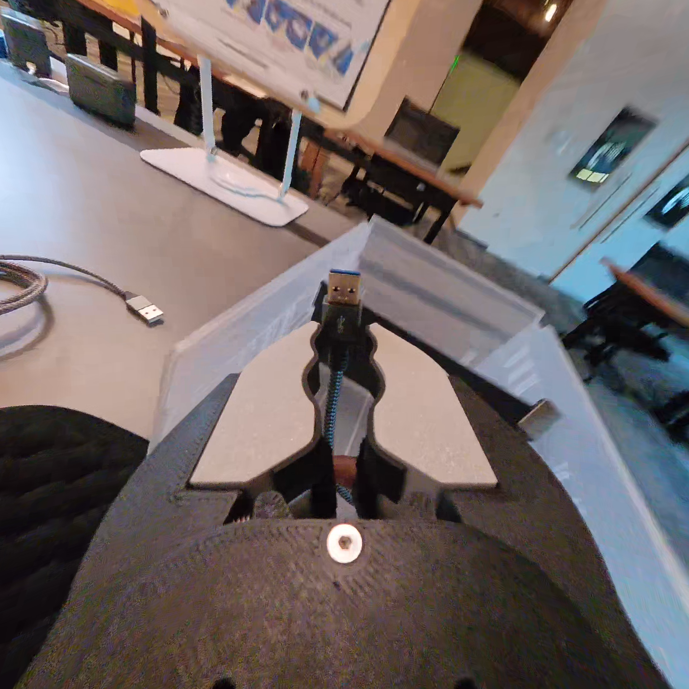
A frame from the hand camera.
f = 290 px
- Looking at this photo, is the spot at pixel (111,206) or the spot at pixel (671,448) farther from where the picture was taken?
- the spot at pixel (671,448)
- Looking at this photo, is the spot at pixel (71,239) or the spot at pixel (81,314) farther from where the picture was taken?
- the spot at pixel (71,239)
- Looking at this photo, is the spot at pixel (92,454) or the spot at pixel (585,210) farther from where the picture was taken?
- the spot at pixel (585,210)
